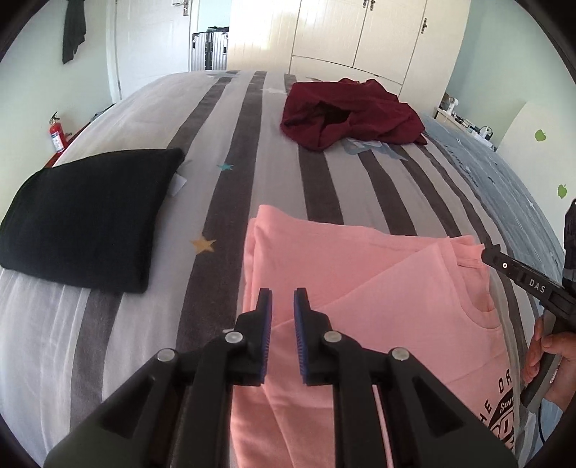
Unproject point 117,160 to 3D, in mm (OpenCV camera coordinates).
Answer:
(-195, -89, 198)

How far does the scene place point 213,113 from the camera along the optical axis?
0.366 metres

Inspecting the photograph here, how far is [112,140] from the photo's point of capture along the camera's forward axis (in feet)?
0.944

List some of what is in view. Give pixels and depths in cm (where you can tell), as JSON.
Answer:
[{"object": "folded black garment", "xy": [83, 220]}, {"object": "pink t-shirt", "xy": [360, 288], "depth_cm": 16.3}]

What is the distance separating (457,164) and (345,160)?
1.308ft

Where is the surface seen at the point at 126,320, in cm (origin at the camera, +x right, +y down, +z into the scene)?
(-12.1, 6.6, 13.2)

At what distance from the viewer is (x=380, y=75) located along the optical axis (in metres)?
1.081

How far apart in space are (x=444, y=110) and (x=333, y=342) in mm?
1859

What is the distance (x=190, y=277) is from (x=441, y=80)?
1.907 metres

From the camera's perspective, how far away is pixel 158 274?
16.0 cm

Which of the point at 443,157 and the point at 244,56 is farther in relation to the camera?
the point at 244,56

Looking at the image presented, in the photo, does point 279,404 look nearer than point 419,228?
Yes

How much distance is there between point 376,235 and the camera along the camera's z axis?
8.16 inches

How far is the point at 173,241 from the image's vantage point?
18.3 cm

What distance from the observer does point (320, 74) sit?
1114mm

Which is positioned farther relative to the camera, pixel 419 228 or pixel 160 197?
pixel 419 228

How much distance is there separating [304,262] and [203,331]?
93mm

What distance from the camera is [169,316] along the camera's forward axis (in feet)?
0.463
